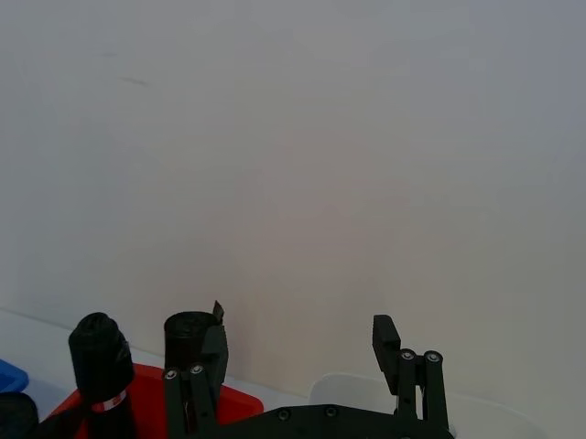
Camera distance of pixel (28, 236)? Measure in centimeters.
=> Around 47.4 cm.
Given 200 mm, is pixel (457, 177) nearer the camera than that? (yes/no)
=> No.
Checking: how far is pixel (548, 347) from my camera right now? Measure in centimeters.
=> Around 34.9 cm.
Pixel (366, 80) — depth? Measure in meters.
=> Around 0.309 m.
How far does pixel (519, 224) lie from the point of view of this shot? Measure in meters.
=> Around 0.317 m.
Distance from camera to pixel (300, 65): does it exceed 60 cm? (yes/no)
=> No.
